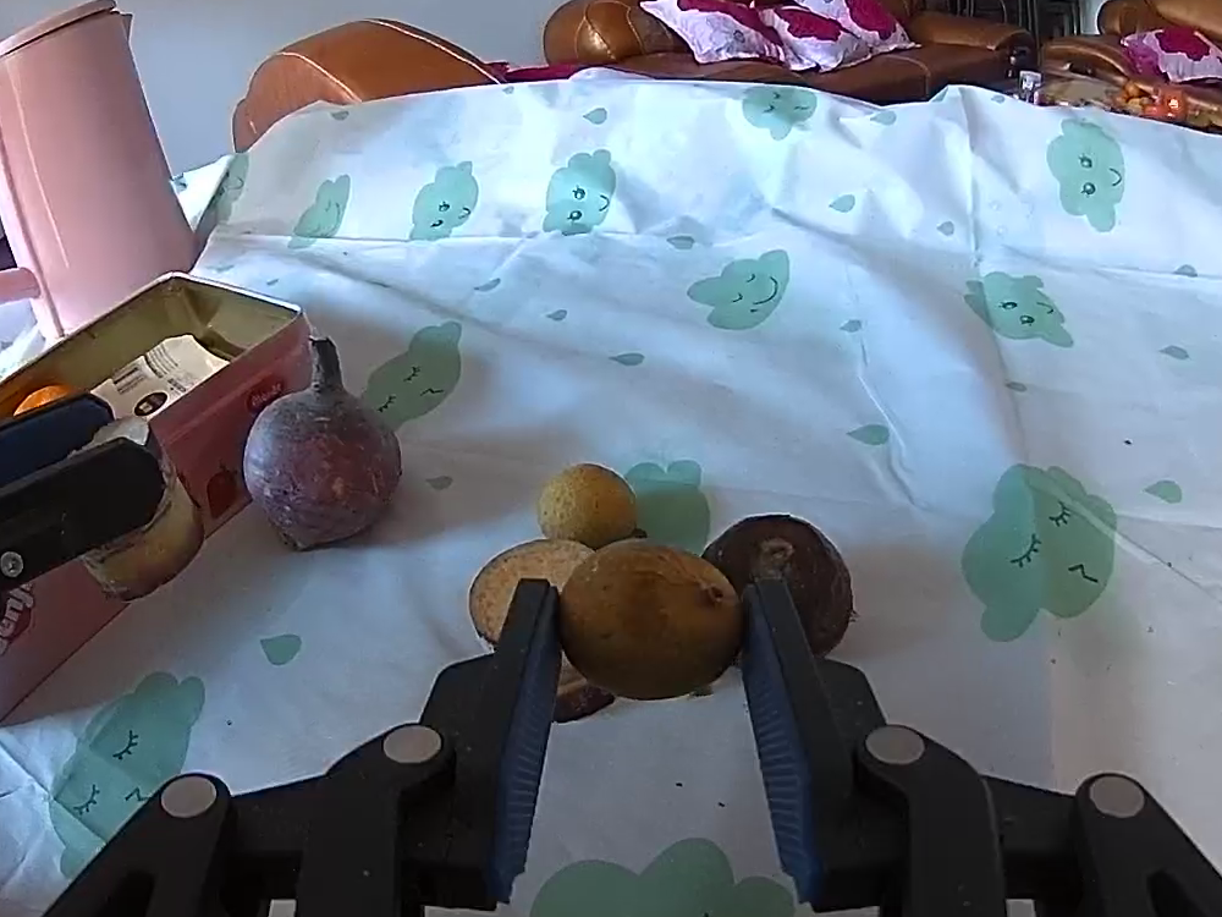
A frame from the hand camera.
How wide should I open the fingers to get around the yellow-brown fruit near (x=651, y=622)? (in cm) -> approx. 2.8 cm
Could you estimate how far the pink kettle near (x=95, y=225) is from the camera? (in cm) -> approx. 39.0 cm
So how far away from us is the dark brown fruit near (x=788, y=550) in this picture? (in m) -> approx. 0.172 m
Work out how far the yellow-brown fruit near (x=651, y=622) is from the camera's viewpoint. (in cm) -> approx. 10.8 cm
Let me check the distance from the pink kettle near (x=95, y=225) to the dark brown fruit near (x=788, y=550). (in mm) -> approx. 480 mm
